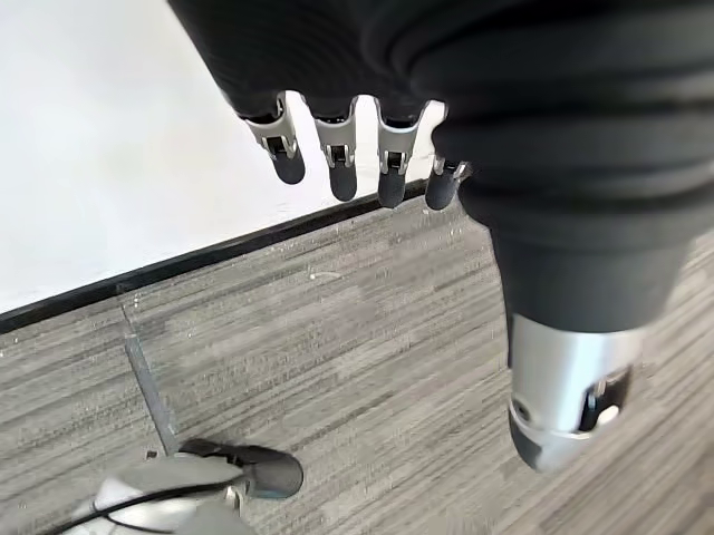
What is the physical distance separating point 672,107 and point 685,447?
1.089 m

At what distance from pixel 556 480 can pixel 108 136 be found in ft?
2.923

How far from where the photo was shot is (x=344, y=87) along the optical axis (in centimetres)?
7.7

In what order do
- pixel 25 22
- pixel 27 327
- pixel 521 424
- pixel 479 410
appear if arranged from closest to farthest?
pixel 521 424 < pixel 25 22 < pixel 27 327 < pixel 479 410

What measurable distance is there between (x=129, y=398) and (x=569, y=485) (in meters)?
0.795

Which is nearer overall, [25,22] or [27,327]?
[25,22]

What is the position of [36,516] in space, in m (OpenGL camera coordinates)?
(-0.439, -0.310, -0.457)

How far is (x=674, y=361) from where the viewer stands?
0.833 meters

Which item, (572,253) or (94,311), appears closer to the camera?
(572,253)

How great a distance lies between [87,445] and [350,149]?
58.4 cm

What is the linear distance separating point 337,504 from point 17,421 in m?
0.474

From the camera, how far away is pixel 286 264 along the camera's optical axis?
0.629 meters

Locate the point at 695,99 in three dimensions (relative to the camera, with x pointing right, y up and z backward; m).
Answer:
(0.039, 0.022, -0.041)

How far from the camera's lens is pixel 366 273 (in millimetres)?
666

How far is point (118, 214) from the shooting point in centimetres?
46.0

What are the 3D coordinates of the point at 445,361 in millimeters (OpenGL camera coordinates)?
(154, -146, -668)

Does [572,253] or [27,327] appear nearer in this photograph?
[572,253]

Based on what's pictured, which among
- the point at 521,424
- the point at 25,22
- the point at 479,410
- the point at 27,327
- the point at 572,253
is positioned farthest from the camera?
the point at 479,410

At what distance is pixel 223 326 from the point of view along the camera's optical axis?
22.76 inches

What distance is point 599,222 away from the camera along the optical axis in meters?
0.049

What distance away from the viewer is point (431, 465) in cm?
61.8

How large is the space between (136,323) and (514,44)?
63.2 centimetres

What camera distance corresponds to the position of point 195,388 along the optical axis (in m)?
0.546
